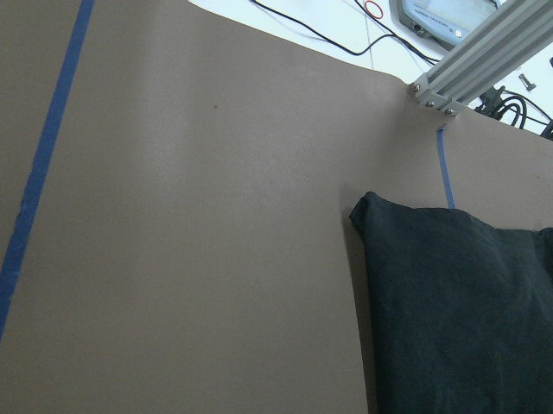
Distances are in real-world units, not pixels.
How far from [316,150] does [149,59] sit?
17.4 cm

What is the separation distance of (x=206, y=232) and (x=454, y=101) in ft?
1.159

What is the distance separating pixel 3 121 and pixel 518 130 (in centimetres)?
62.2

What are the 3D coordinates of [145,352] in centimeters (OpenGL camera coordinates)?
(-8.6, -9.4, -26.3)

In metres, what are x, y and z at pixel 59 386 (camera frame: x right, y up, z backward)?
(-0.128, -0.105, -0.236)

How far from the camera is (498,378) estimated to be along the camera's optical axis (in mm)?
378

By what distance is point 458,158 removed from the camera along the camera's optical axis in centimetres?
49.1

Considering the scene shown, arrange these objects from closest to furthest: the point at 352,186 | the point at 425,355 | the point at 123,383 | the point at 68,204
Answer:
the point at 123,383 < the point at 68,204 < the point at 425,355 < the point at 352,186

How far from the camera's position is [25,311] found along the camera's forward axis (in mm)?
243

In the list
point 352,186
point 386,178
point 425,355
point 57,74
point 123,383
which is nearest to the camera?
point 123,383

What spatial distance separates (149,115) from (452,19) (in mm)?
713

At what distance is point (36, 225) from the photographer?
0.867 ft

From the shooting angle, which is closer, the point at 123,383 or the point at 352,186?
the point at 123,383

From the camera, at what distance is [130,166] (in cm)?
30.8

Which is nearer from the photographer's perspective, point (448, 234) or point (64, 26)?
point (64, 26)

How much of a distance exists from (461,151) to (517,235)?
0.119 metres

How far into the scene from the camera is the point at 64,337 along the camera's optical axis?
0.246 metres

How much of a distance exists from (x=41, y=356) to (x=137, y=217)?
0.106 meters

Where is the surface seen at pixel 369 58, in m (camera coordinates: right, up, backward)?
(0.155, 0.255, -0.676)

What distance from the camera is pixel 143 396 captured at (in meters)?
0.252

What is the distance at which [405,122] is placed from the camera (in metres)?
0.475

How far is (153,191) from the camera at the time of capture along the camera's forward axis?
1.011 feet

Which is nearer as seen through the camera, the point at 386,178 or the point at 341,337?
the point at 341,337
